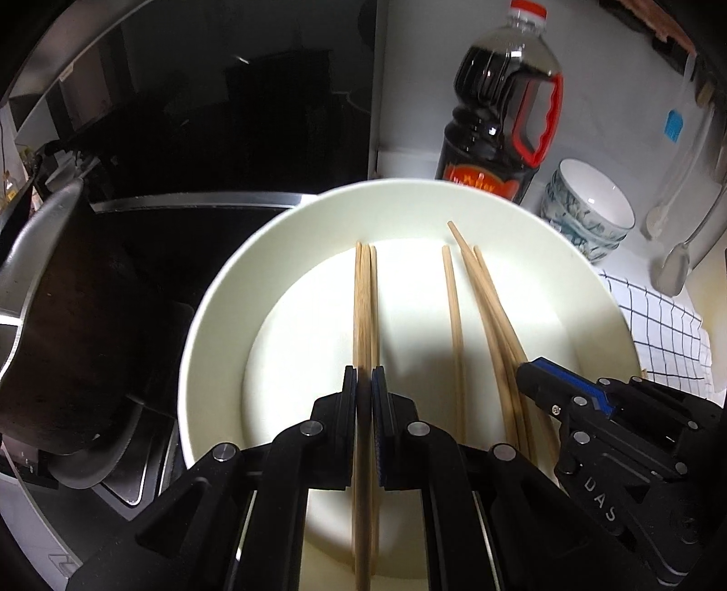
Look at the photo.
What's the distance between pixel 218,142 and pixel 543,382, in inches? ~14.1 in
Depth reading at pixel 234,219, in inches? ~11.3 in
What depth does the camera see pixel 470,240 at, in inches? ~8.9 in
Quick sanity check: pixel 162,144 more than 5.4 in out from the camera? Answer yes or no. yes
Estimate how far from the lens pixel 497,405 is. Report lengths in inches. ~6.5 in
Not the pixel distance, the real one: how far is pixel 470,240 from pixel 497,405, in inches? ~5.5 in
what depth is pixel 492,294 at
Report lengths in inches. ~7.9 in
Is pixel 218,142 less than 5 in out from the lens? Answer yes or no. no
